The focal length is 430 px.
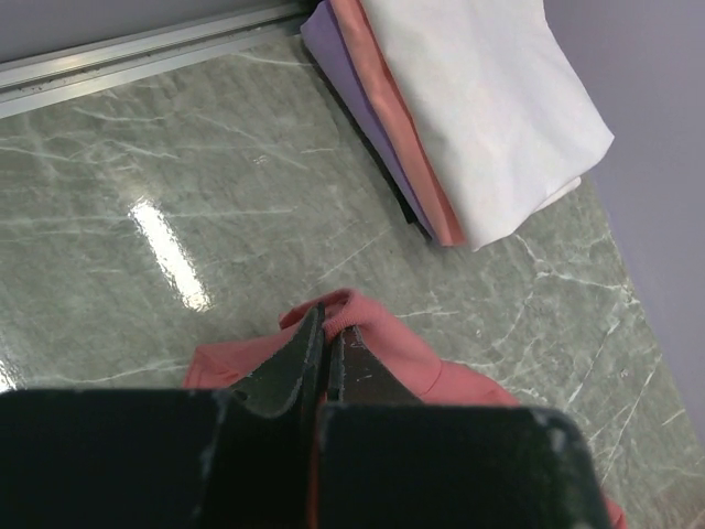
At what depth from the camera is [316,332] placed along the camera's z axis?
118 mm

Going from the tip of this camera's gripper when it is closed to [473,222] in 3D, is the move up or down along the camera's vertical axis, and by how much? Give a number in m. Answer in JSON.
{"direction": "up", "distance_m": 0.051}

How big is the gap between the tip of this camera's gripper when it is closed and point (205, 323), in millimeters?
188

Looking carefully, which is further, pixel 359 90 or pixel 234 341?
pixel 359 90

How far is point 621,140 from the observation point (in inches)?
19.95

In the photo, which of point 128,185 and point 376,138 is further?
point 376,138

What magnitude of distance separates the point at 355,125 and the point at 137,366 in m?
0.263

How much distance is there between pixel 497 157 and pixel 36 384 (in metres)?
0.341

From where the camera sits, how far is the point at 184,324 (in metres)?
0.302

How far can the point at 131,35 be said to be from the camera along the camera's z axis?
1.042ft

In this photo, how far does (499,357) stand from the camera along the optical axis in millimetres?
442

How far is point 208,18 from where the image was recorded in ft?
1.120

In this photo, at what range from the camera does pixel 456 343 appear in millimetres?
416

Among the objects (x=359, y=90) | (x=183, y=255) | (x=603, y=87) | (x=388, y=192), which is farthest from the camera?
(x=603, y=87)

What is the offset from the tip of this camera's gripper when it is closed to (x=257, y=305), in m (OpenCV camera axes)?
(-0.065, 0.012, 0.178)

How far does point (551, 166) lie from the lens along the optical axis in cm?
35.6

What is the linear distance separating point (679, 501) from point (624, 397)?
180 millimetres

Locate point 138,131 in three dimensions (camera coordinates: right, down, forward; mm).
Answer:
(-149, -95, 300)

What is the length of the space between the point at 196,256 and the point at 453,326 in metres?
0.245

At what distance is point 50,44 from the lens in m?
0.293

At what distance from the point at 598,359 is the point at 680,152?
25.1cm

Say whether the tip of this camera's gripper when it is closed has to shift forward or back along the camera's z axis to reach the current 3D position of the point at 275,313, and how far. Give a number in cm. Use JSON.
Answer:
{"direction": "forward", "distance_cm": 18.5}

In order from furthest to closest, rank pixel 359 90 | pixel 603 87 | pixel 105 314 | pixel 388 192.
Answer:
pixel 603 87, pixel 388 192, pixel 359 90, pixel 105 314

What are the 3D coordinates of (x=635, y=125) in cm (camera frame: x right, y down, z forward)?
(32.6, -16.3, 48.9)

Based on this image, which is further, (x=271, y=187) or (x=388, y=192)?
(x=388, y=192)

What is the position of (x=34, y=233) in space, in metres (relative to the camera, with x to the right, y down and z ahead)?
(-0.197, -0.021, 0.266)

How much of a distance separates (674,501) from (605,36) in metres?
0.591
